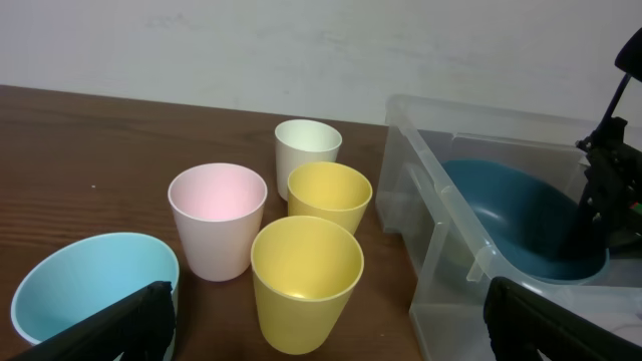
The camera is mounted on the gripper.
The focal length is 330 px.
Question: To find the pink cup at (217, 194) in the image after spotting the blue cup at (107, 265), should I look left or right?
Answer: right

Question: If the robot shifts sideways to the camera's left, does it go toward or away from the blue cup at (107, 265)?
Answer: toward

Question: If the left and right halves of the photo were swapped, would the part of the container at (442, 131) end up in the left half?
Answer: yes

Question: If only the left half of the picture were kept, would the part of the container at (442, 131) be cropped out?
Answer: yes

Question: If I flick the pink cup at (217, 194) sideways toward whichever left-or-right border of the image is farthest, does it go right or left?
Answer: right

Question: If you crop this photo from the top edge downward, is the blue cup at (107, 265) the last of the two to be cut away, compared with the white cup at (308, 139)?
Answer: yes

